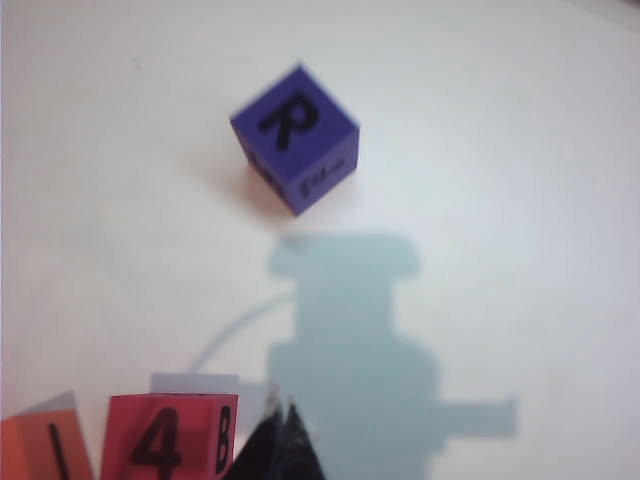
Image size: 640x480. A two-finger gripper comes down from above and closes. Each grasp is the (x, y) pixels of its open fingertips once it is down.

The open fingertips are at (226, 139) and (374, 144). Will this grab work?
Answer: Yes

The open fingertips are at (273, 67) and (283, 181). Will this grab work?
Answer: No

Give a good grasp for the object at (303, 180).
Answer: [[246, 188], [353, 109]]

